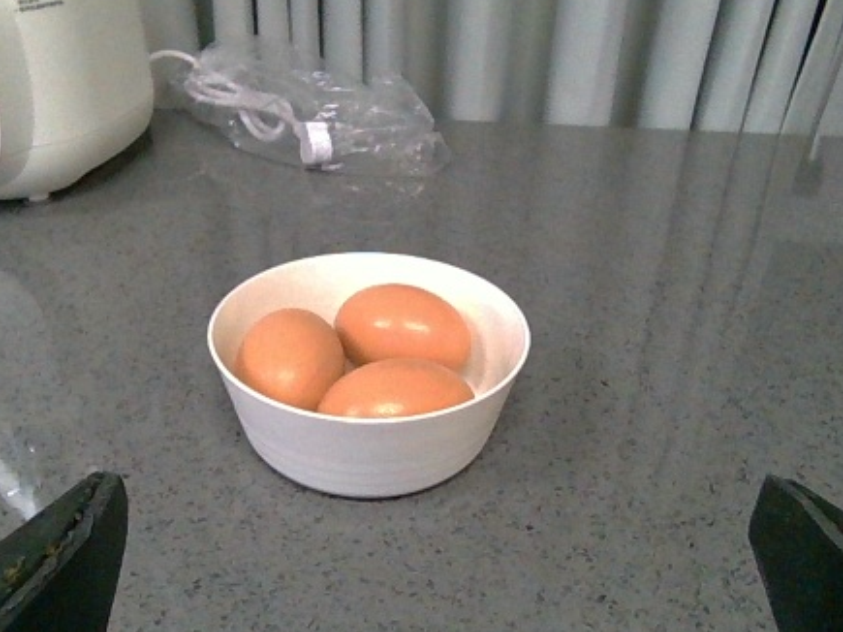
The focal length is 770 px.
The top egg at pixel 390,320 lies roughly 20.9 centimetres from the fingertips.
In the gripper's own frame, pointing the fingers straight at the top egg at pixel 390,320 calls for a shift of 0.2 centimetres to the right and 8.3 centimetres down.
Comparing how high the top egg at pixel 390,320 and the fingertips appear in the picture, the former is higher.
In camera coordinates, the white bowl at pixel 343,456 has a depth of 25.2 centimetres.
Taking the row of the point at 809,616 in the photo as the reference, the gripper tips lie above it.
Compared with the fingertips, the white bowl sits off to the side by 1.5 centimetres to the left.
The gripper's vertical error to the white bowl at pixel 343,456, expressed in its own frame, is 9.3 centimetres down.
